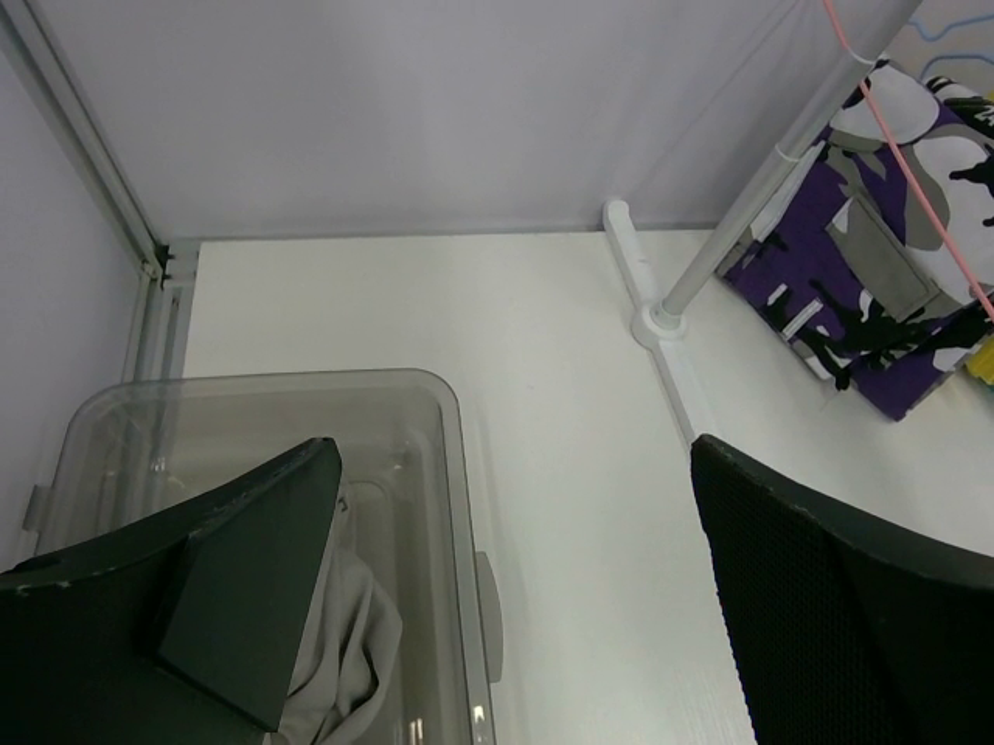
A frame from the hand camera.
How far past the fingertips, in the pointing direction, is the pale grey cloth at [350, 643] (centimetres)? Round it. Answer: 4 cm
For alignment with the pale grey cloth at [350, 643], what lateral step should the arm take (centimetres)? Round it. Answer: Left by 11 cm
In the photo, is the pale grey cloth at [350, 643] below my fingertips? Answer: Yes
